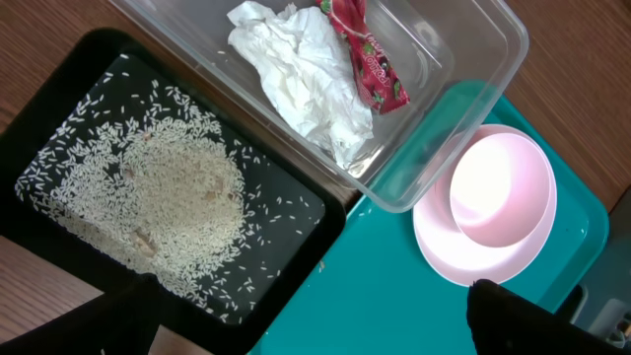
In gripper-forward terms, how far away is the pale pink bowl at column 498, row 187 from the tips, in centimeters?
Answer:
26.3 cm or so.
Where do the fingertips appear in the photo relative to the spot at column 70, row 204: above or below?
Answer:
The fingertips appear below the spot at column 70, row 204 in the photo.
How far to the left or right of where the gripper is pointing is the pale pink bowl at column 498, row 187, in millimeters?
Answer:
Best guess: 215 mm to the right.
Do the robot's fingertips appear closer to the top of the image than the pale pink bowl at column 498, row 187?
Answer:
No.
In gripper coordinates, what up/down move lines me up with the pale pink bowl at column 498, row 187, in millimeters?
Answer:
It's 103 mm down.
